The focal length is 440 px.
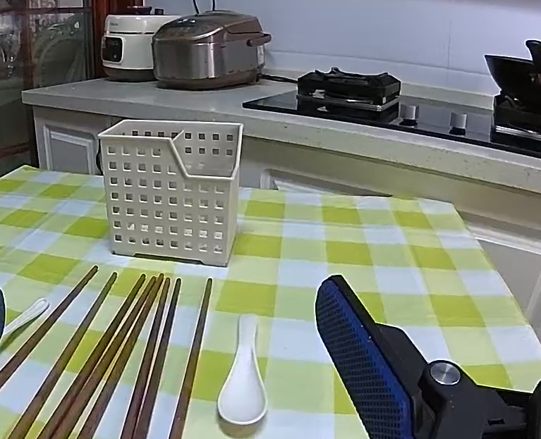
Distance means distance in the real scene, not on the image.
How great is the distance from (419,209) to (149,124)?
1.436 feet

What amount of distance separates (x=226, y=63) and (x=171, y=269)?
807 mm

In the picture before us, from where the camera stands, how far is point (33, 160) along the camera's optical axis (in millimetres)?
1447

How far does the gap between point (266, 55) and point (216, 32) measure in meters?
0.35

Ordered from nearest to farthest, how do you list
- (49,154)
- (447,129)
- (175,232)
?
(175,232)
(447,129)
(49,154)

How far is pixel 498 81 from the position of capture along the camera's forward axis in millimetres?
835

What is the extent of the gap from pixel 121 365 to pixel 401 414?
11.77 inches

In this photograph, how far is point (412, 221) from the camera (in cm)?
63.7

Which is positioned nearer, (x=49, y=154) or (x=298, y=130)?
(x=298, y=130)

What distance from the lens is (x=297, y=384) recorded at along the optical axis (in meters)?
0.34

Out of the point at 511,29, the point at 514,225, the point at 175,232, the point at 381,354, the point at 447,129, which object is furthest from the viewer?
the point at 511,29

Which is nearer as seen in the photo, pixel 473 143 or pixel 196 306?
pixel 196 306

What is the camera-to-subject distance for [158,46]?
3.635 ft

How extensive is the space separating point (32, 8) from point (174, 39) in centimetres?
66.1

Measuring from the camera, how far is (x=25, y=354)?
1.052ft

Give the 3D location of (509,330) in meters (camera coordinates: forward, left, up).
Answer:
(0.401, -0.258, -0.119)

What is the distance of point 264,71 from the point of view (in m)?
1.39

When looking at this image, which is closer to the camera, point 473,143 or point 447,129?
point 473,143

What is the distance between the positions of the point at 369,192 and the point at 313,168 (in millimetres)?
117

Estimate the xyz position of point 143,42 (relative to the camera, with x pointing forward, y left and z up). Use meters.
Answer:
(1.238, 0.381, 0.553)

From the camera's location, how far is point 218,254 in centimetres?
48.5

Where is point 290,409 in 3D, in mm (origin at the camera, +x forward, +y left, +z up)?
(311, -22, -144)

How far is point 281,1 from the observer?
129.1 cm
